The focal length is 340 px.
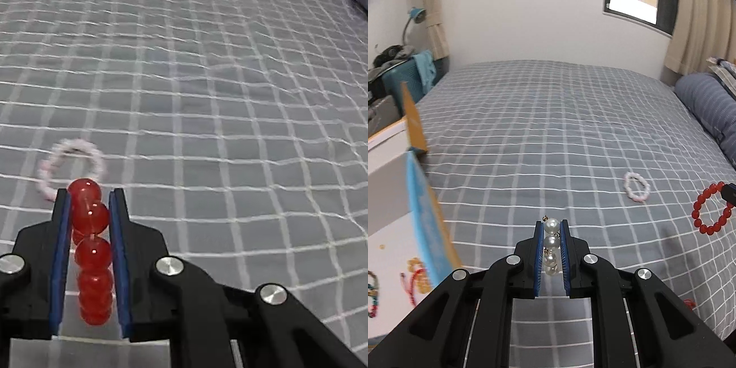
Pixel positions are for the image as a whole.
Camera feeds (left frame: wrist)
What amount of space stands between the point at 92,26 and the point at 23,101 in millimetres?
212

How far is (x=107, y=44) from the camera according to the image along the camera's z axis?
0.464 m

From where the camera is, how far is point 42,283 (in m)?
0.071

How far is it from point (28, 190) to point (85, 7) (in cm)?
40.1

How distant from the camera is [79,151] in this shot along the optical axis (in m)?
0.330

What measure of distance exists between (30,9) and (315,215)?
1.840 ft

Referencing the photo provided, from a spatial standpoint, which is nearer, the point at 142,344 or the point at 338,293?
the point at 142,344

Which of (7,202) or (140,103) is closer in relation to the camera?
(7,202)

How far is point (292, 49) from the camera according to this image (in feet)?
1.814

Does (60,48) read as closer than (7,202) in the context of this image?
No

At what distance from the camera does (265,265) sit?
0.291 meters

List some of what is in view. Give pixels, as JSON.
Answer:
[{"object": "red bead bracelet", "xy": [93, 254]}]

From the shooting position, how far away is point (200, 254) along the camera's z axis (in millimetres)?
285

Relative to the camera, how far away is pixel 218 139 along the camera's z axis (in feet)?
1.249

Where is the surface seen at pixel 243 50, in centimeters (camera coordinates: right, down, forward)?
(10.5, -21.0, 52.1)

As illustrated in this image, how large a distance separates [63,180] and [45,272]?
24.6 centimetres

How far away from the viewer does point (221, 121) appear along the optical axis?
1.319 feet

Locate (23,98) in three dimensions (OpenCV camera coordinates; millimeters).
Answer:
(-192, -100, 363)
